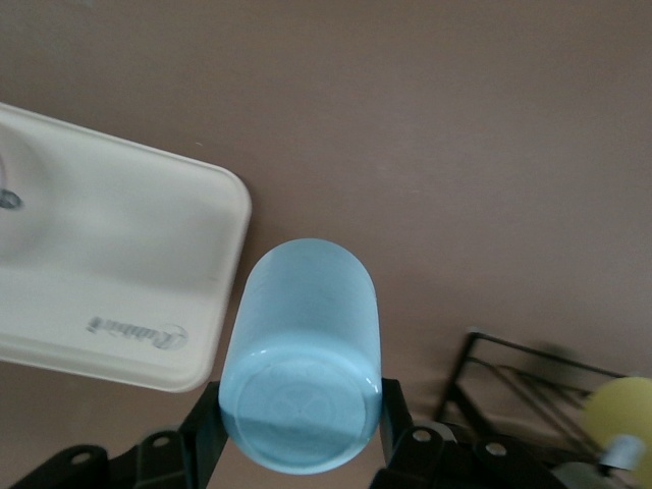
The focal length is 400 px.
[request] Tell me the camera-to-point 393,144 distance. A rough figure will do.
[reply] 361 mm
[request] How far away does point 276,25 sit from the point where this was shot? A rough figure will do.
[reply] 328 mm
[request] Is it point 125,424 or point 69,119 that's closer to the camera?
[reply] point 69,119
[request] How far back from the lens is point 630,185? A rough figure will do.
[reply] 395 mm
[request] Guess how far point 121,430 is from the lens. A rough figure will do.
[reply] 392 mm
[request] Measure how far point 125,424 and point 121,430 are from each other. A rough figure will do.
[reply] 8 mm
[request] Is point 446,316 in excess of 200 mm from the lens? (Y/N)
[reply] Y
